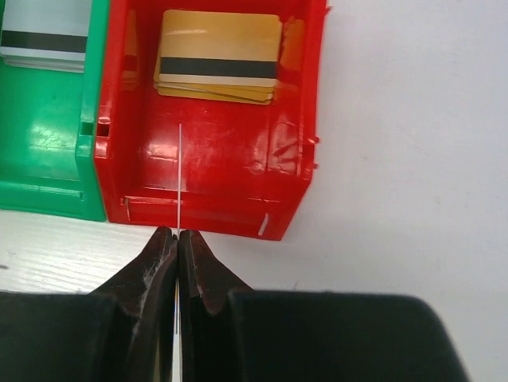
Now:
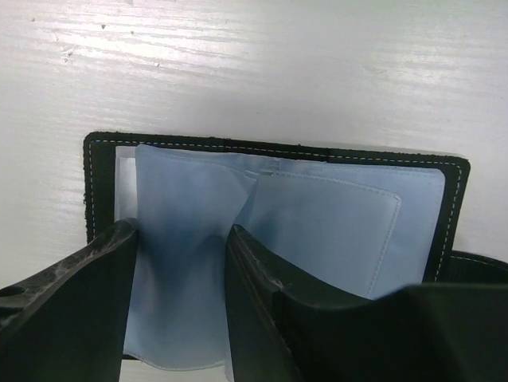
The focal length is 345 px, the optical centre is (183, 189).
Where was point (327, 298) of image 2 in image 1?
on the gripper
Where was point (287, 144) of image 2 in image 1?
out of view
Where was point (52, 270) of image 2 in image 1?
on the gripper
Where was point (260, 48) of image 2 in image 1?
out of view
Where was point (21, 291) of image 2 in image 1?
on the gripper
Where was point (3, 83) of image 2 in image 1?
out of view
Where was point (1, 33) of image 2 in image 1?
out of view
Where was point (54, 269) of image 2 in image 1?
on the gripper
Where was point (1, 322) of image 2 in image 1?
on the gripper
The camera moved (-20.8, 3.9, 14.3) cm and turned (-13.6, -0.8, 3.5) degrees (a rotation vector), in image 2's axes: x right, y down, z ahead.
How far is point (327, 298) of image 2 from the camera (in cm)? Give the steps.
Match in image 1: it moves with the camera, so can't triangulate
Estimated depth ≈ 7.0 cm
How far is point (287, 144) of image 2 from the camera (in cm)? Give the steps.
Match in image 1: out of view, so can't triangulate
Estimated depth ≈ 14.3 cm
